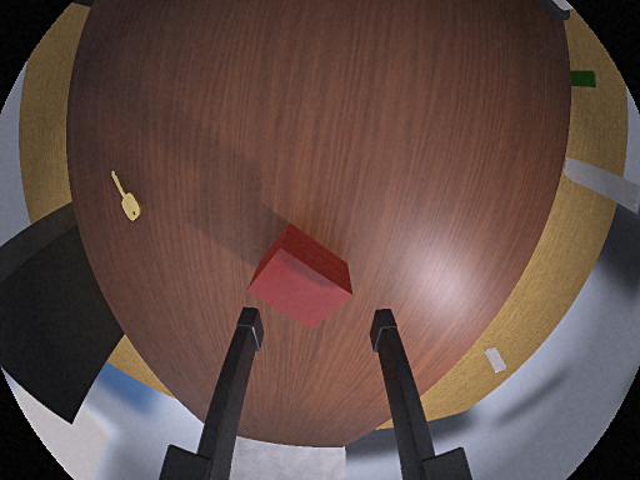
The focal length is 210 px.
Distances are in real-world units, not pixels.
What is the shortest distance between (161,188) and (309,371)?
0.955 feet

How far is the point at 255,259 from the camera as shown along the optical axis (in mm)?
180

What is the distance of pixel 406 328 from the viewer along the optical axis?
0.726ft

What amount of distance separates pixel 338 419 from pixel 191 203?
21.40 inches

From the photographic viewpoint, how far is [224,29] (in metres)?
0.092

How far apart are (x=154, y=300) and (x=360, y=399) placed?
385mm

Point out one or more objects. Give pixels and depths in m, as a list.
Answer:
- key [128,199]: 0.150 m
- block [301,278]: 0.138 m

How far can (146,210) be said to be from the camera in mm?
159

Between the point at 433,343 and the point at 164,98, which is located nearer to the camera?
the point at 164,98

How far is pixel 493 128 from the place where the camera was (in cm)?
12.1

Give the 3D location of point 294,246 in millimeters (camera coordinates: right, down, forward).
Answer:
(-17, 5, 141)

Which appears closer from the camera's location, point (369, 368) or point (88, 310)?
point (369, 368)

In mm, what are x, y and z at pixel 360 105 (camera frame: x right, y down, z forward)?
(28, -92, 124)

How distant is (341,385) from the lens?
0.289 meters

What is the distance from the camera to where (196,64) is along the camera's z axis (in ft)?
0.344

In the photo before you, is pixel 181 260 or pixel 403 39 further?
pixel 181 260

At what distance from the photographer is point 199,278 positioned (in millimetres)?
193

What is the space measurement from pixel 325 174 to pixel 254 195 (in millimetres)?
56
